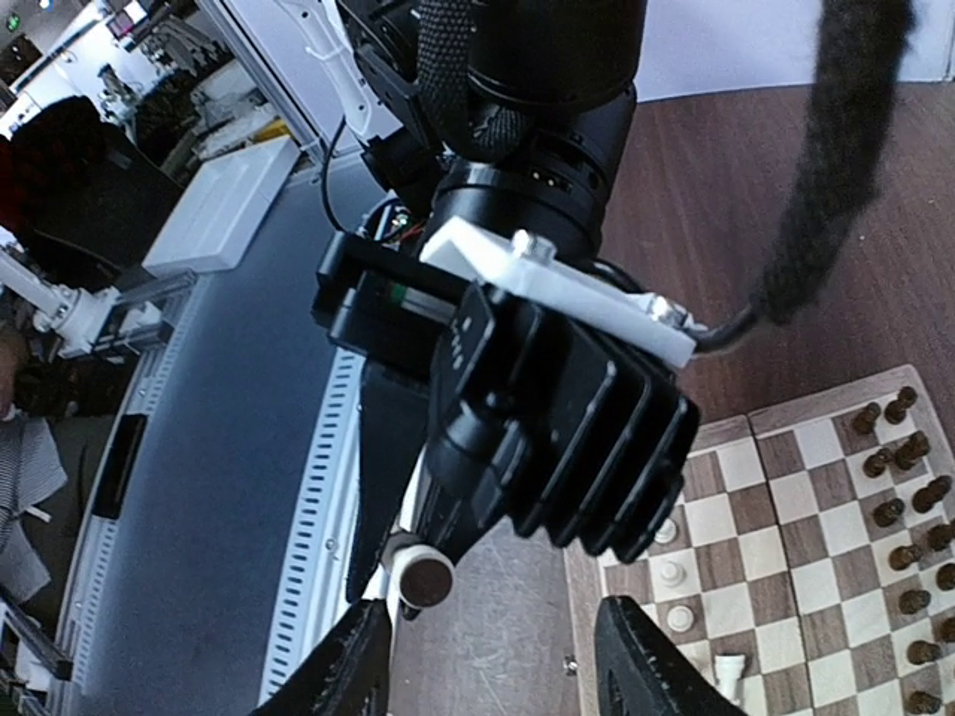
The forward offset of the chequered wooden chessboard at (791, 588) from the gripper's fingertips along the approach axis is 0.110 m.
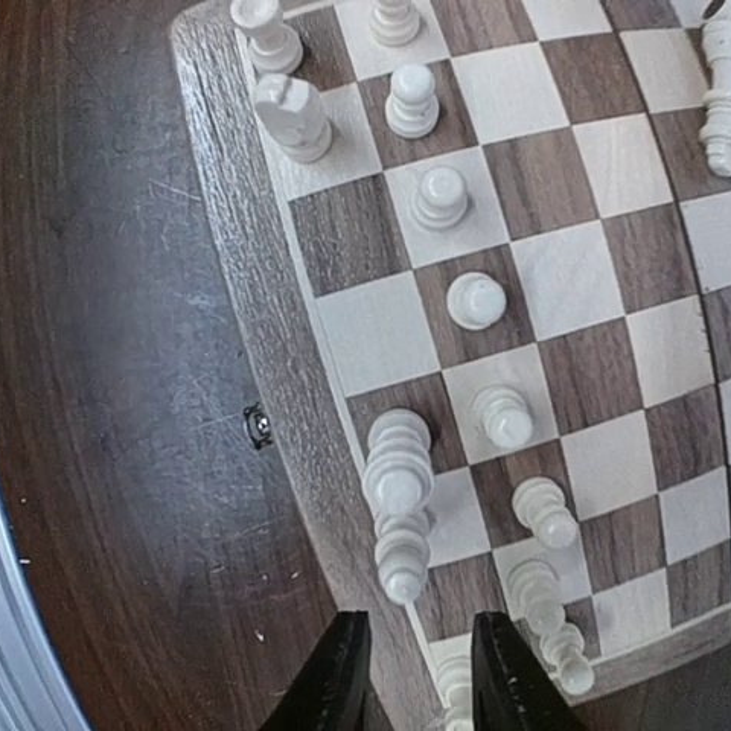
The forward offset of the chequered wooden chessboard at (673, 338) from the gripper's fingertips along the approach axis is 0.079 m.
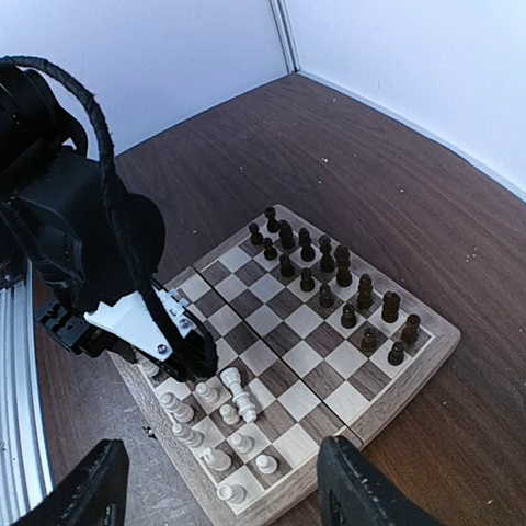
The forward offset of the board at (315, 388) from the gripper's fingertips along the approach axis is 0.182 m.
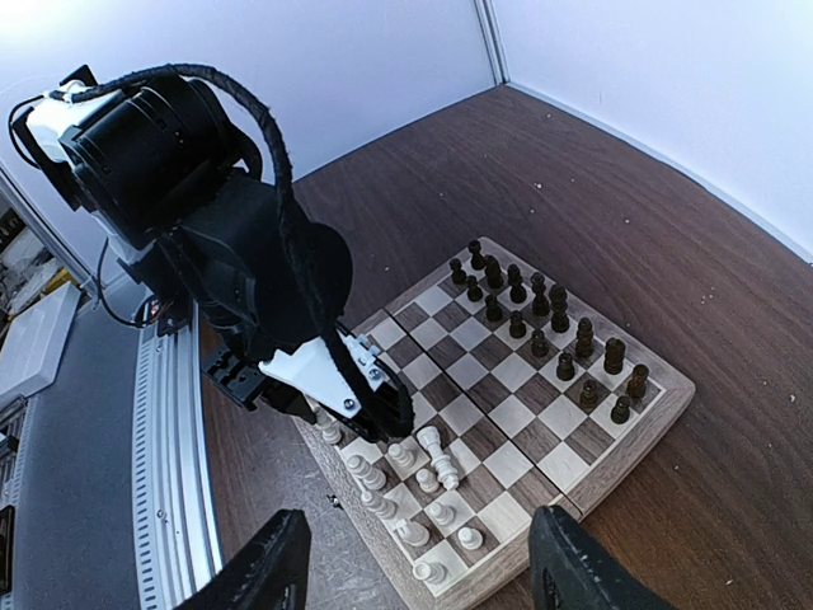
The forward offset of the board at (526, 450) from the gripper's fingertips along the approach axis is 0.182 m.
